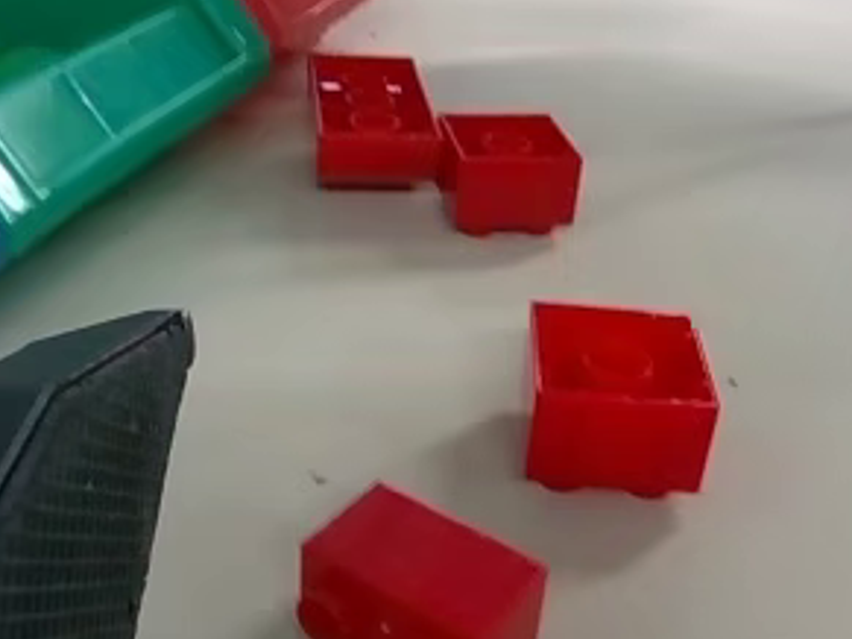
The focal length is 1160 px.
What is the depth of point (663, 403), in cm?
19.9
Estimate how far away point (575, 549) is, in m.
0.20
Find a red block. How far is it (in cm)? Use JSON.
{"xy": [417, 590], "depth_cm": 16.6}
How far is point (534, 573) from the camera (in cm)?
17.1
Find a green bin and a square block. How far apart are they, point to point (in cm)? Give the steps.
Green bin: pixel (71, 104), depth ≈ 25.1 cm
Square block: pixel (513, 165), depth ≈ 29.1 cm
Difference in the image plane ≈ 9.8 cm
Depth difference = 29.1 − 25.1 = 4.0 cm
Total distance = √(difference in the image plane² + depth difference²) = √(9.8² + 4.0²) = 10.6 cm
